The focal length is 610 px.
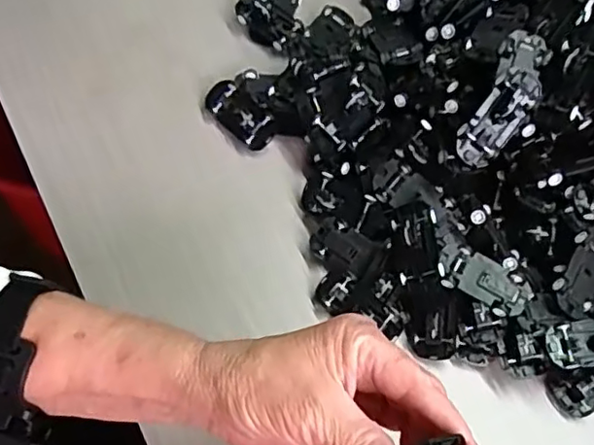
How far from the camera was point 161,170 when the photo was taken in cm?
48.6

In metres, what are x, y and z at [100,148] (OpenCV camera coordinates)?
(-0.155, -0.055, 0.496)

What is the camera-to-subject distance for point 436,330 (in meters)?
0.40

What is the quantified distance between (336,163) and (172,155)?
131 millimetres

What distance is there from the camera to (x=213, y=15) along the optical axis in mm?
555

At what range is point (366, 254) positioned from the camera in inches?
16.85

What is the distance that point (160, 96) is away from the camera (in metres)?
0.51

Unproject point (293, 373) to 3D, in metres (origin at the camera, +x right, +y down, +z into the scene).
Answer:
(-0.002, 0.069, 0.264)

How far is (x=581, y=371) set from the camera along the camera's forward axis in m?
0.39

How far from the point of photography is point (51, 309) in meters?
0.30

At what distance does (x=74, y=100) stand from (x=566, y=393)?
436 millimetres

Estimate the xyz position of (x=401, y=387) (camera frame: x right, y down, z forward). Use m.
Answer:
(0.047, 0.075, 0.264)

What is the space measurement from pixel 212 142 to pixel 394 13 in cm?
17.0

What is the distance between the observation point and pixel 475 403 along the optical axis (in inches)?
15.68

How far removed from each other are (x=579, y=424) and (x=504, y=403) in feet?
0.17

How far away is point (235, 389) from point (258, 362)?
0.01 m

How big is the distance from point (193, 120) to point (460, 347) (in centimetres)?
27.0

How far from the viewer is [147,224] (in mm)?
476
